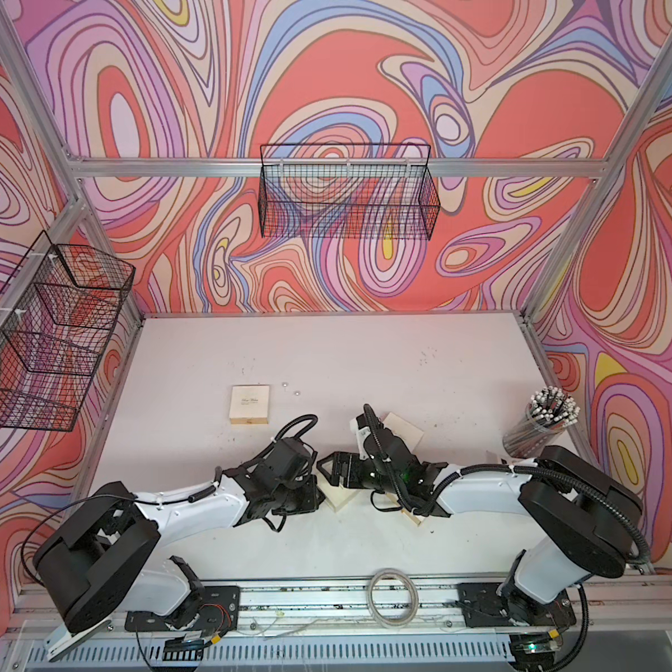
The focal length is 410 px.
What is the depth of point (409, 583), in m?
0.755
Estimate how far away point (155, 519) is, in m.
0.467
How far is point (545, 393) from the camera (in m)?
0.839
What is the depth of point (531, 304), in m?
1.217
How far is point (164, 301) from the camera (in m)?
1.222
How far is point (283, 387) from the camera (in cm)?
105.3
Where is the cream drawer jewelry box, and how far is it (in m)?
(248, 404), 0.988 m
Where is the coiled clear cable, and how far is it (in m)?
(407, 578), 0.762 m
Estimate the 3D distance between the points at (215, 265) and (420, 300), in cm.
60.9
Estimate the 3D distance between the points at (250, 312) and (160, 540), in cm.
87.2
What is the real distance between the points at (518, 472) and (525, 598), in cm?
26.6
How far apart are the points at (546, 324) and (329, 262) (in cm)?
65.6
